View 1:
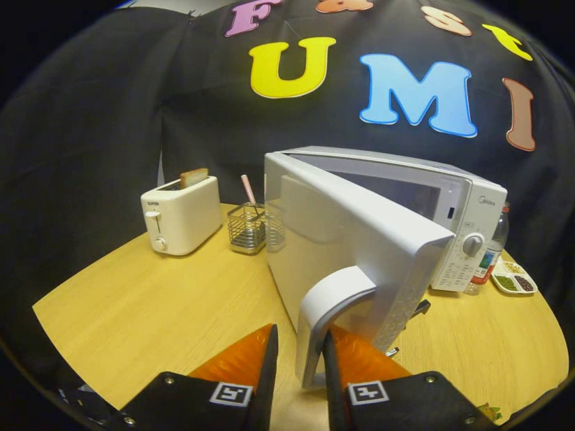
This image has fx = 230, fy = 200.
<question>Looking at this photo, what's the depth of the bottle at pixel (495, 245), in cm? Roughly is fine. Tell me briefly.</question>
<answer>Its depth is about 28 centimetres.</answer>
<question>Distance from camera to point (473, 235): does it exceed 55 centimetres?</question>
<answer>no</answer>
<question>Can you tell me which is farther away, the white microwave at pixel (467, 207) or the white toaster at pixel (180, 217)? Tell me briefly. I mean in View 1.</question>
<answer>It would be the white toaster.</answer>
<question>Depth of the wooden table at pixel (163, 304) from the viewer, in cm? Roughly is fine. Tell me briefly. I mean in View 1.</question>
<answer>Around 34 centimetres.</answer>
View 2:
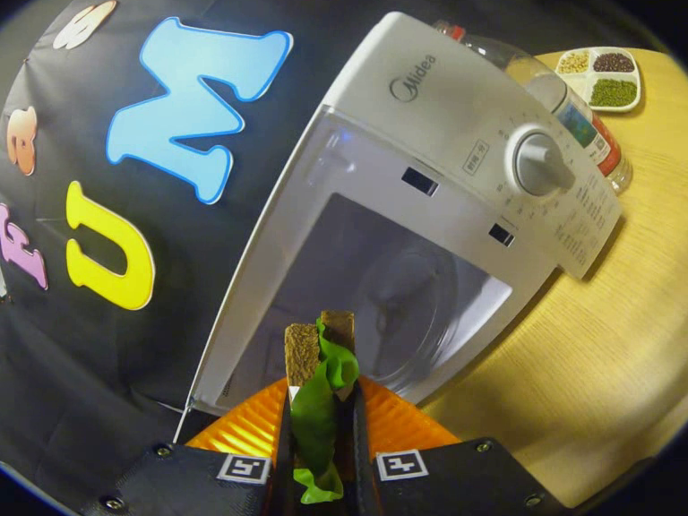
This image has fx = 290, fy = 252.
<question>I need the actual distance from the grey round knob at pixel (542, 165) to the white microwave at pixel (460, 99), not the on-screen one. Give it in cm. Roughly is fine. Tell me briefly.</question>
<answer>About 6 centimetres.</answer>
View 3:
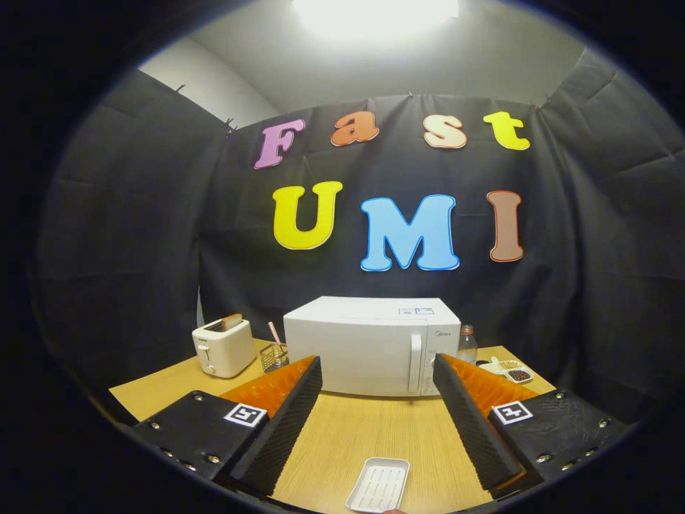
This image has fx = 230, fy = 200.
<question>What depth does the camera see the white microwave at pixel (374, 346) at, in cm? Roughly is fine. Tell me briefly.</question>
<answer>Around 46 centimetres.</answer>
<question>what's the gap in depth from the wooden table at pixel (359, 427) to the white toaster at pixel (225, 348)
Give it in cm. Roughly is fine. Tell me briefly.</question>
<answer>20 centimetres more distance.</answer>
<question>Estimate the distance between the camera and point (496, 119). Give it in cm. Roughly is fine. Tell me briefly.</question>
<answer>I'd estimate 71 centimetres.</answer>
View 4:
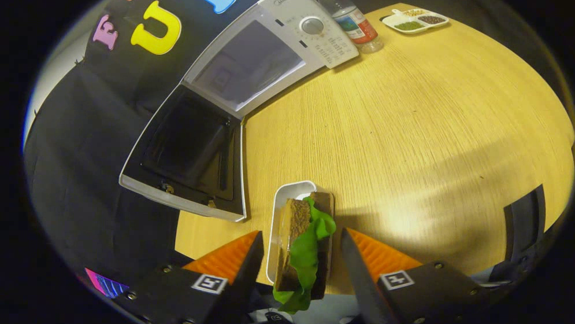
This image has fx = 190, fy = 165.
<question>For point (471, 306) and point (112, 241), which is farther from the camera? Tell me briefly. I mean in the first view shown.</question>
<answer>point (112, 241)</answer>
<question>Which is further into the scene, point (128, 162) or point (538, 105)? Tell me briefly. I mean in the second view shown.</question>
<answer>That's point (128, 162).</answer>
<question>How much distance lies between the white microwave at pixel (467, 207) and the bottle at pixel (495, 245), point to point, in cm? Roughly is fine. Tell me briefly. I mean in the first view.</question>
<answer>Around 13 centimetres.</answer>
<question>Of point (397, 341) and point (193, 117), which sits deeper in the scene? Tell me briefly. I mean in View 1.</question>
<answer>Probably point (193, 117).</answer>
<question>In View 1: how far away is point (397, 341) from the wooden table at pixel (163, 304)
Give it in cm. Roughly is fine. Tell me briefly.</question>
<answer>Best guess: 40 centimetres.</answer>
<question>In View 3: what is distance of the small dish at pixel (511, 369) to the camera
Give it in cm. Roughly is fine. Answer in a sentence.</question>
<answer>The camera is 47 centimetres from the small dish at pixel (511, 369).</answer>
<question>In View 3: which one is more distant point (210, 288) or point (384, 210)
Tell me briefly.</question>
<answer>Point (210, 288) is more distant.</answer>
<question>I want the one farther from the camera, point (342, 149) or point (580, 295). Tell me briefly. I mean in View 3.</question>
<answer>Point (342, 149) is deeper.</answer>
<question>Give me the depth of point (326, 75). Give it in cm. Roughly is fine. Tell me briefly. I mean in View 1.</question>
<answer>Maybe 58 centimetres.</answer>
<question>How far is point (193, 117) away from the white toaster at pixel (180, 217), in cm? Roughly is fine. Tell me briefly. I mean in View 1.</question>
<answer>Somewhere around 57 centimetres.</answer>
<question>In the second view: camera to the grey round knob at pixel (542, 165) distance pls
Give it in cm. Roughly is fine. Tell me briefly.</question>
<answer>That's 12 centimetres.</answer>
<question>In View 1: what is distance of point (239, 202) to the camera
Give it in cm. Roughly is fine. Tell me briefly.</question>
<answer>I'd say 85 centimetres.</answer>
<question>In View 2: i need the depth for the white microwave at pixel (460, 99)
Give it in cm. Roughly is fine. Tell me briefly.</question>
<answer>The white microwave at pixel (460, 99) sits about 11 centimetres away.</answer>
